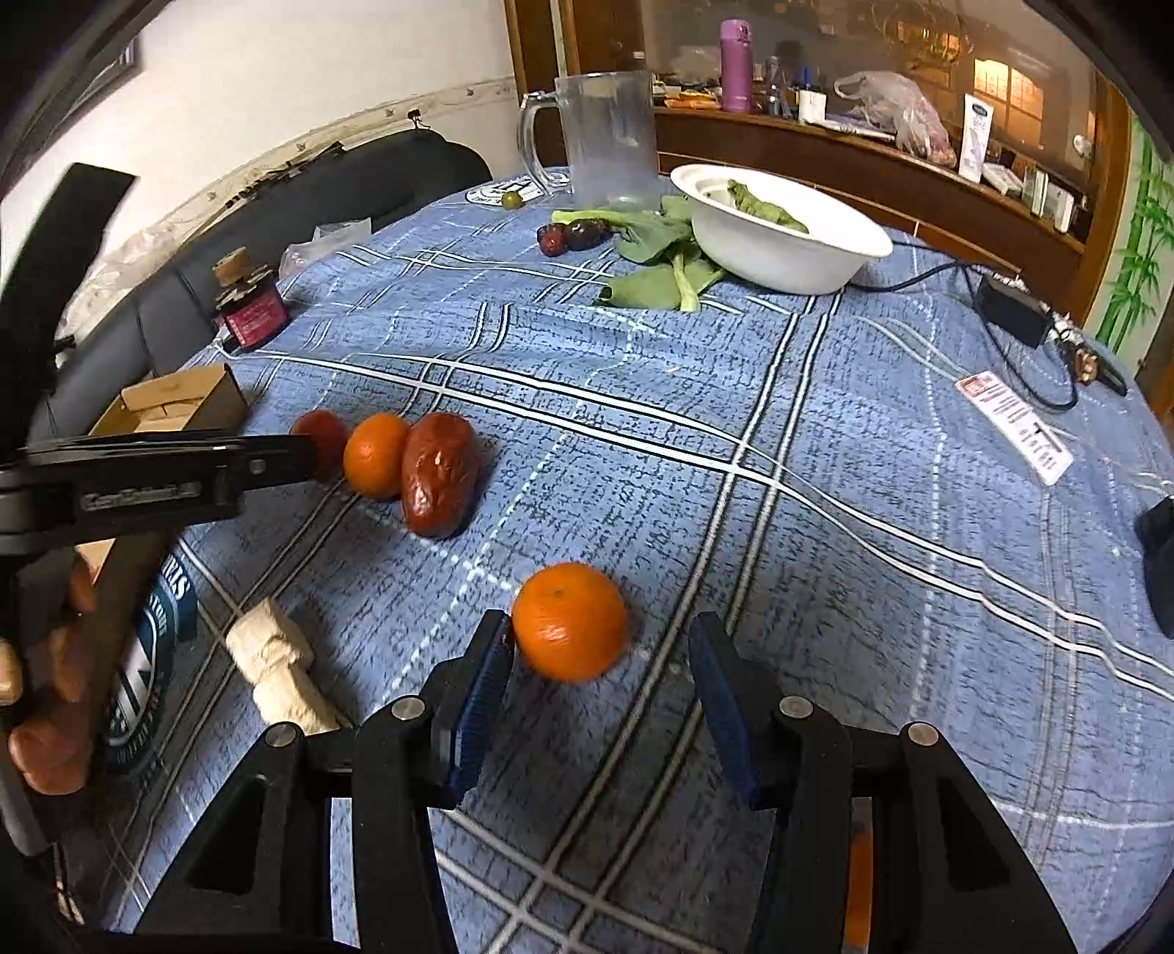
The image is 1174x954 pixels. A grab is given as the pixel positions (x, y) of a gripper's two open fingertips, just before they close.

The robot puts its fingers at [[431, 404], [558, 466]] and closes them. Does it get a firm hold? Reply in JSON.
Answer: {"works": false, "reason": "slips"}

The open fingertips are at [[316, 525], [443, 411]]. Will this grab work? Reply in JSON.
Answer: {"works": true}

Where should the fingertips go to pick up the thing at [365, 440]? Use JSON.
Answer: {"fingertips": [[373, 531], [476, 421]]}

